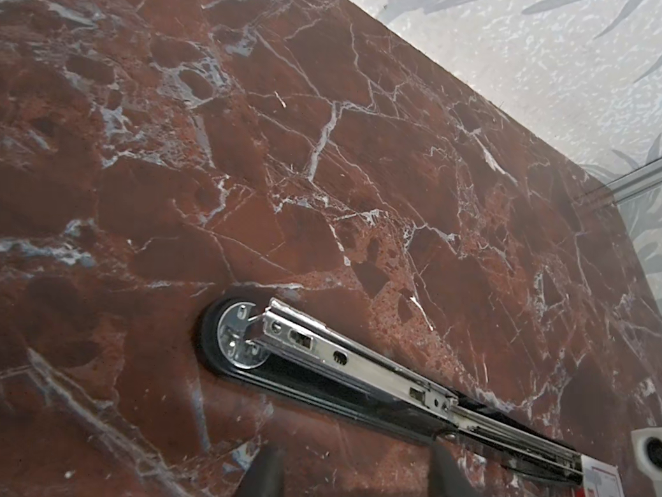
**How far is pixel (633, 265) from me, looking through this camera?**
26.2 in.

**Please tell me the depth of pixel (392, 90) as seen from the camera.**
15.4 in.

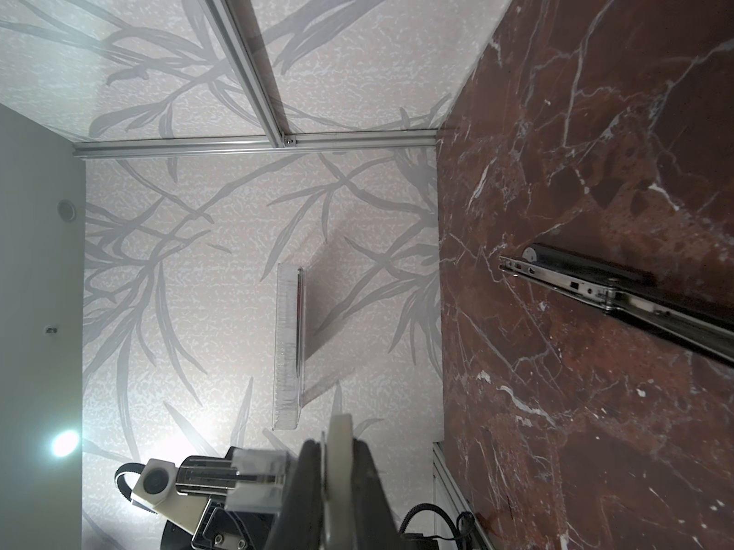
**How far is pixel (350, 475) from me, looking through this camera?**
3.1 in.

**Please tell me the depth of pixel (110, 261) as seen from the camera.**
30.1 in.

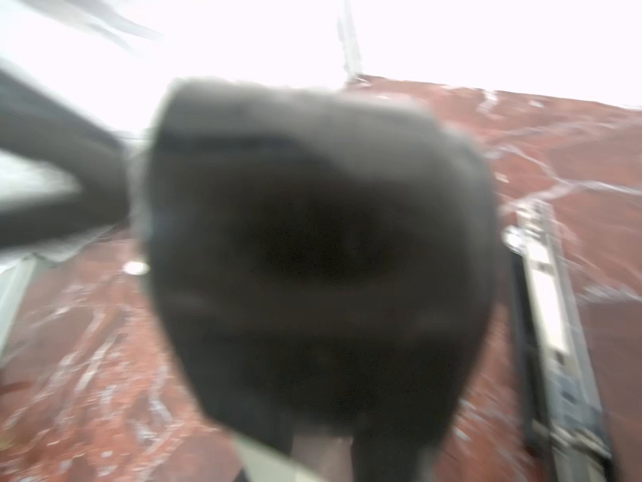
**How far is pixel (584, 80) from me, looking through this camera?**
13.0 in.

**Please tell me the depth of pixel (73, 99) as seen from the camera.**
17.0 in.

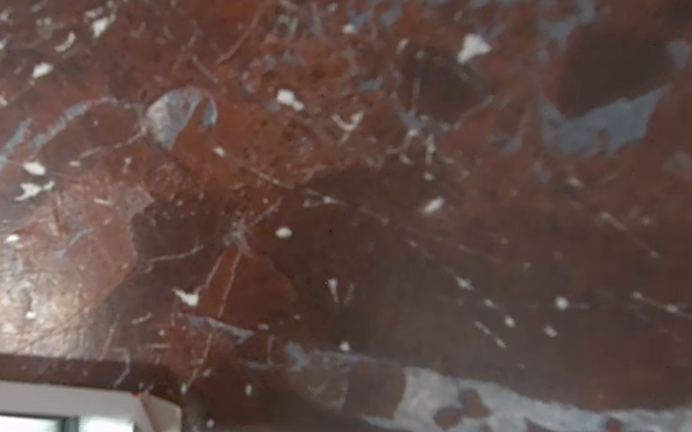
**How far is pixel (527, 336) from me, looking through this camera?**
4.6 in.

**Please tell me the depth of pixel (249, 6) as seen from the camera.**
3.4 in.

